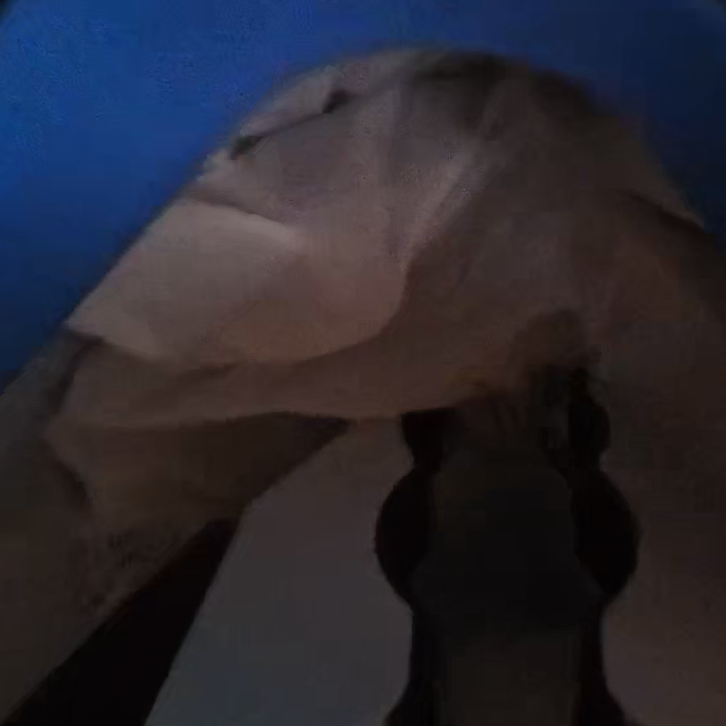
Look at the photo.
what depth is the spot at (346, 428) at
Give it in inches. Number only.
4.7

need distance the spot at (697, 460) to the spot at (346, 428)
Give it in inches. Number only.
2.2

How far apart are the spot at (239, 194) and the spot at (646, 247) in real space, point to point in inches? Number only.
2.3

